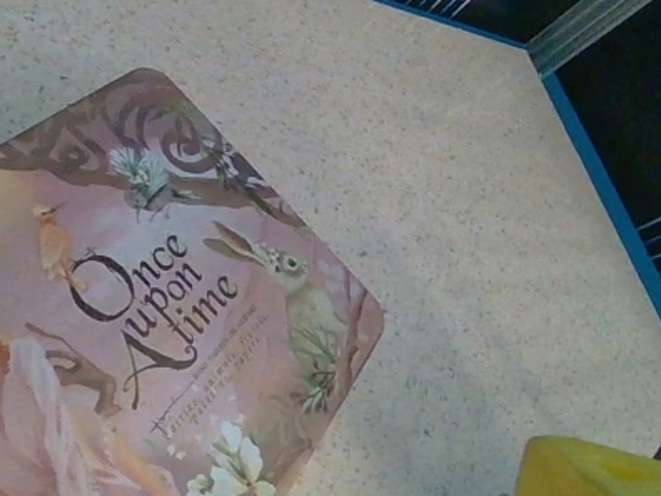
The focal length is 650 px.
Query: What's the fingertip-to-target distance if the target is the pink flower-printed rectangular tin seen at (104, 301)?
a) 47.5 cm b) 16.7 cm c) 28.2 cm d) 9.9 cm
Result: b)
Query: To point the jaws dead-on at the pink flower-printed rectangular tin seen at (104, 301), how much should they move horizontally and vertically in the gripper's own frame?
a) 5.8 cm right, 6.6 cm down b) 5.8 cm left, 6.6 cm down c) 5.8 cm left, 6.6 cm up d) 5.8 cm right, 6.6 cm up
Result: b)
